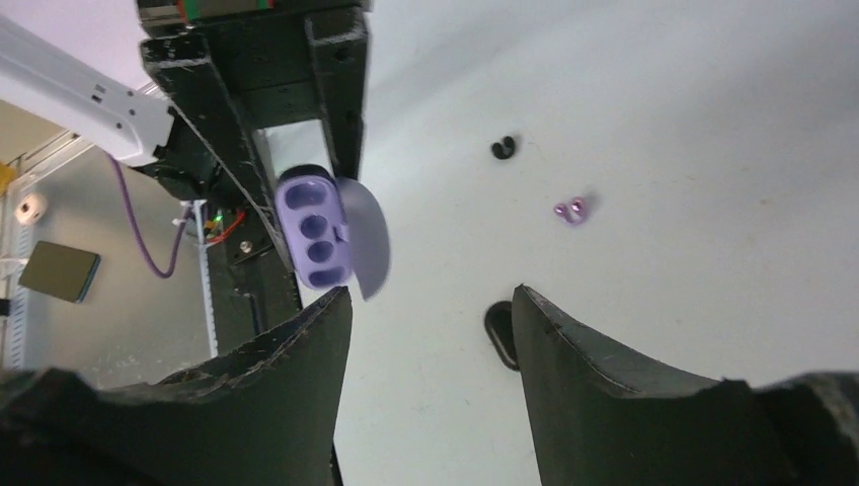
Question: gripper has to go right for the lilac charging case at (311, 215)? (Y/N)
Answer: N

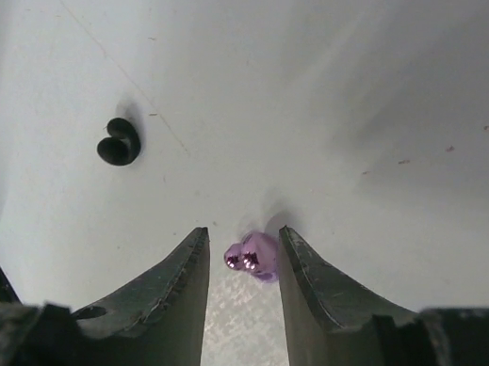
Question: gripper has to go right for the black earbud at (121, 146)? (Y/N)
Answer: N

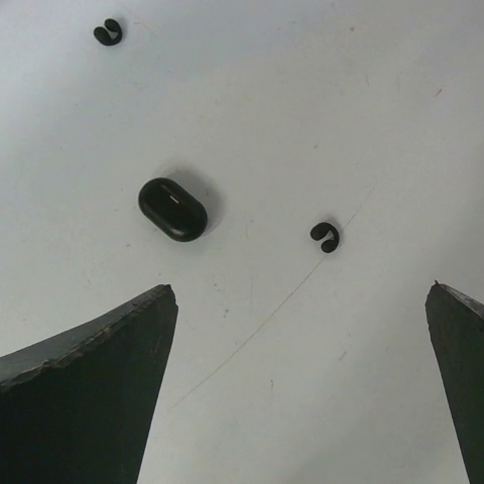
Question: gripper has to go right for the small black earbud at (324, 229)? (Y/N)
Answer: Y

